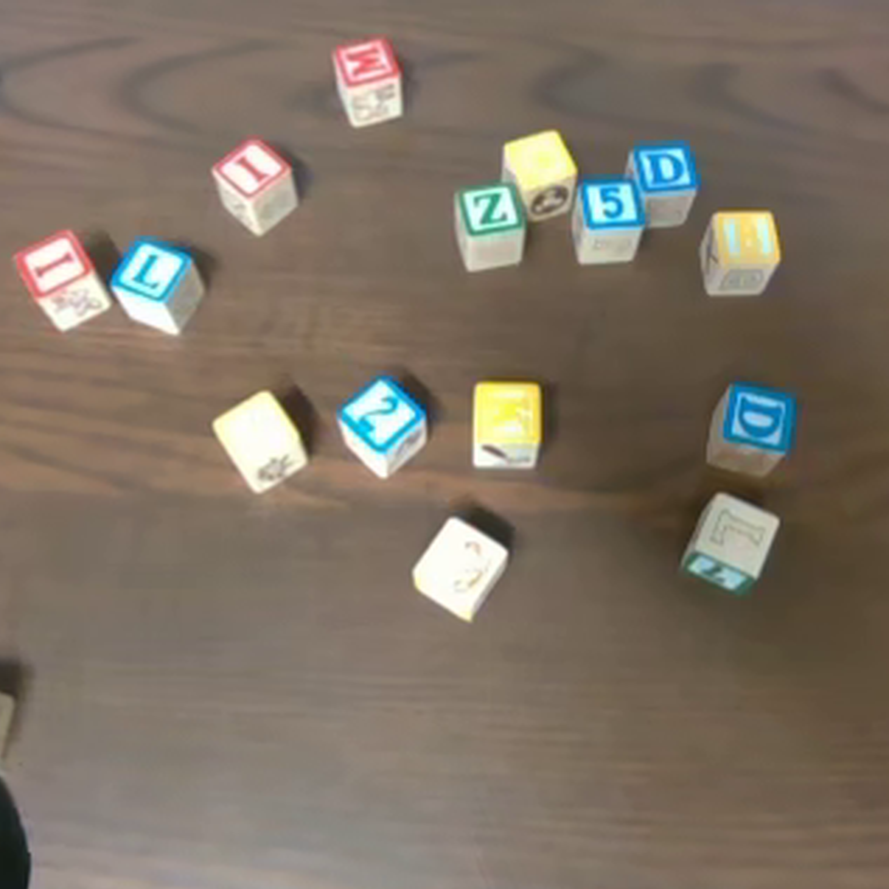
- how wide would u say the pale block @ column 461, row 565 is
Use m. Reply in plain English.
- 0.033 m, roughly.
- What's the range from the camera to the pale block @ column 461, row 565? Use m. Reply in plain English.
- 0.392 m.
